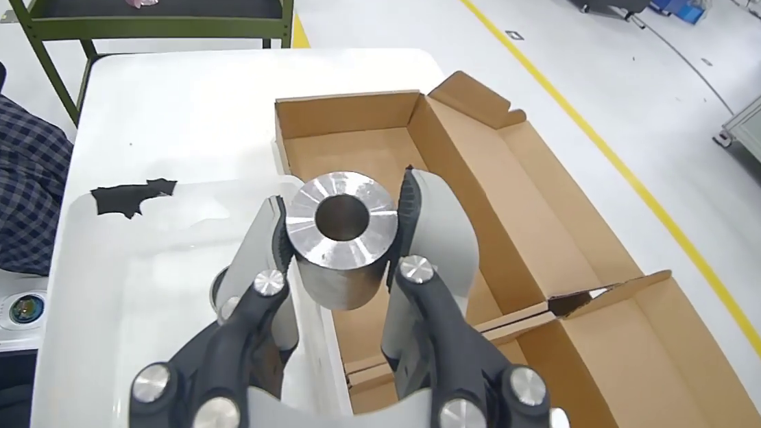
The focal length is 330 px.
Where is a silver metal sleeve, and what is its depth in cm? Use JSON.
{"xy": [342, 222], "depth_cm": 12.6}
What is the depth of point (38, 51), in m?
0.779
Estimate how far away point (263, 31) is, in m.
0.917
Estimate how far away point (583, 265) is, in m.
0.436
